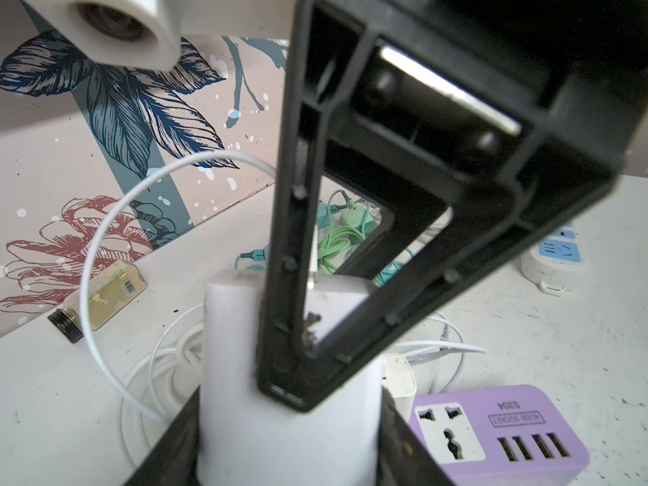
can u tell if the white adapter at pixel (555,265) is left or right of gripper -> Right
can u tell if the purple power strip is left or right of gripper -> Right
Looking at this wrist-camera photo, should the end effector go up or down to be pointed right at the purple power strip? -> Down
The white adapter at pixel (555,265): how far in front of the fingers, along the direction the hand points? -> Approximately 7.1 inches
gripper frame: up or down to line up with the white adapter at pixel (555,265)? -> Down
